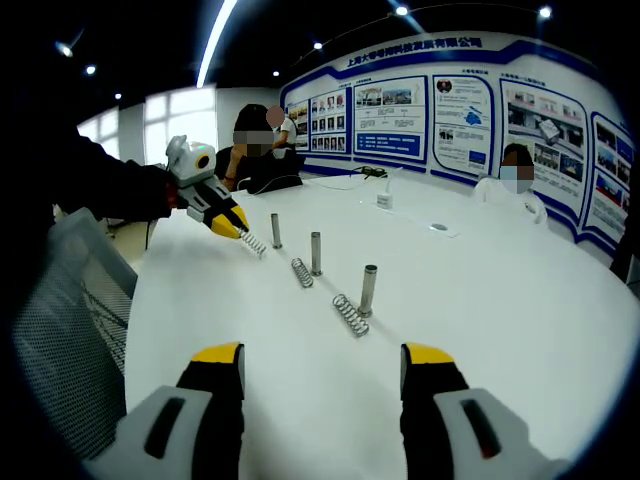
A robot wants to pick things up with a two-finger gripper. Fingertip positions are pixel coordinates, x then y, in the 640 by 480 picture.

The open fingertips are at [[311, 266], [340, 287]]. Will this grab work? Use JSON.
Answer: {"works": false, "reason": "misses"}

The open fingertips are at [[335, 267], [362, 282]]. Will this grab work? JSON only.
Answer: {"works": false, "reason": "misses"}

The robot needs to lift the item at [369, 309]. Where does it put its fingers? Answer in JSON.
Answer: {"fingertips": [[358, 302], [377, 286]]}

